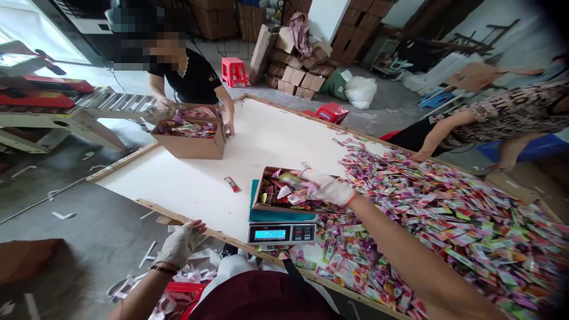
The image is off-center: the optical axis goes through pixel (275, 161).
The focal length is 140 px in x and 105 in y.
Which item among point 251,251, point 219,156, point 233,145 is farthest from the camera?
point 233,145

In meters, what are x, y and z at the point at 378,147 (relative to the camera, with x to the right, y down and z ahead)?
(0.830, -0.148, 1.122)

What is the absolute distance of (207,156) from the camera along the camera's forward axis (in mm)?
725

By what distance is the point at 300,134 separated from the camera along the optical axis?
1.066m

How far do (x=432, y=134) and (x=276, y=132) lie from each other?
98.9 centimetres

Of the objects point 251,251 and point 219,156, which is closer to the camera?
point 251,251

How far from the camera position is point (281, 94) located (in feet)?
8.007

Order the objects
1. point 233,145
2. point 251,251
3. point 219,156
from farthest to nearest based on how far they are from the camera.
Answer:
1. point 233,145
2. point 219,156
3. point 251,251

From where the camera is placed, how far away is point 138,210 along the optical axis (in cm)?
114.4

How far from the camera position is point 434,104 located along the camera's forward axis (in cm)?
311.1

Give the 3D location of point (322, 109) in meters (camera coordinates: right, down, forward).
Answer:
(0.559, -0.817, 1.663)

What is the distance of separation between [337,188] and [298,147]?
0.711m

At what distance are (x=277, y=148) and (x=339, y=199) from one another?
2.297 ft

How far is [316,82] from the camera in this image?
2197 mm

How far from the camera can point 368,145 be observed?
1.103m

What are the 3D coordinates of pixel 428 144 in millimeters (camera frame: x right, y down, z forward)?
(993, -139, 905)

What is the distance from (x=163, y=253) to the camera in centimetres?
30.5

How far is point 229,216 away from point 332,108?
177.3cm

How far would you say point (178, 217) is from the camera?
56.5cm

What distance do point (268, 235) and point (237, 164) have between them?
0.468 metres

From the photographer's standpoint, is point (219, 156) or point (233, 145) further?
point (233, 145)

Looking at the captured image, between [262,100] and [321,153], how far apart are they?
0.803 metres
